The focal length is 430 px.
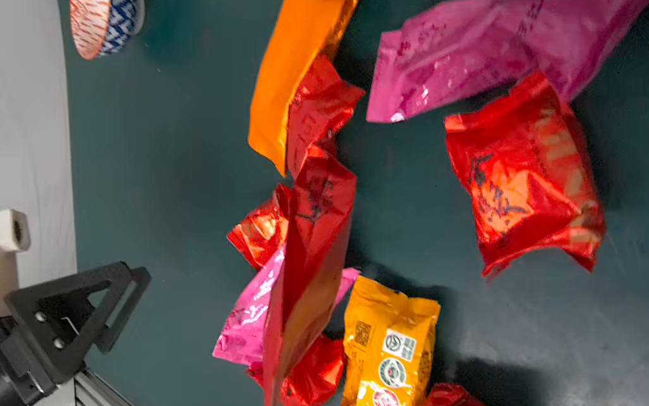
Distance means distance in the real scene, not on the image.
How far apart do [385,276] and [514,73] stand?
0.432 feet

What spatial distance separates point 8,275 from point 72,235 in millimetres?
431

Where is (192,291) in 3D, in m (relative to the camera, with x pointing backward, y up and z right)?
(-0.422, -0.085, -0.138)

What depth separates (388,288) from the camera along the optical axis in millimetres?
288

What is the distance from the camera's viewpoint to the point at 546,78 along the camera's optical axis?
0.677 feet

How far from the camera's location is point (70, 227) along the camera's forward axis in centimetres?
66.0

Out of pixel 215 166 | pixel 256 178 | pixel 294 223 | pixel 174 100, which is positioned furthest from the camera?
pixel 174 100

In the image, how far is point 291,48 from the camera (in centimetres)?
29.9

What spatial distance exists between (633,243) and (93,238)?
600 mm

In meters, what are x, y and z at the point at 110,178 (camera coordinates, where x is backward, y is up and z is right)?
(-0.535, 0.032, -0.291)

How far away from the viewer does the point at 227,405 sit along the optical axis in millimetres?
392

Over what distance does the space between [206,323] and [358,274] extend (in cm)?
19.0

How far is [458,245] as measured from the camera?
261 millimetres

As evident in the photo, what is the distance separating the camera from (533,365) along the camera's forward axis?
240 millimetres

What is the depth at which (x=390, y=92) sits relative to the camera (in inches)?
10.02

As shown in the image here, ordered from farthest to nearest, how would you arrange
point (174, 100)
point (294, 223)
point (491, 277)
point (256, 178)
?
point (174, 100)
point (256, 178)
point (491, 277)
point (294, 223)

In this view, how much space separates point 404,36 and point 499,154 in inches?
3.41

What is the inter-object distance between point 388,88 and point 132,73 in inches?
14.44

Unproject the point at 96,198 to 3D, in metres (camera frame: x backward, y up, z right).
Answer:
(-0.567, 0.006, -0.332)

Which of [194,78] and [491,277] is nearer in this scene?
[491,277]

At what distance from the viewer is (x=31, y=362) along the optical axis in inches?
9.58

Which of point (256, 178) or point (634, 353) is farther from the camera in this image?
point (256, 178)

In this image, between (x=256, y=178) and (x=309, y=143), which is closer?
(x=309, y=143)
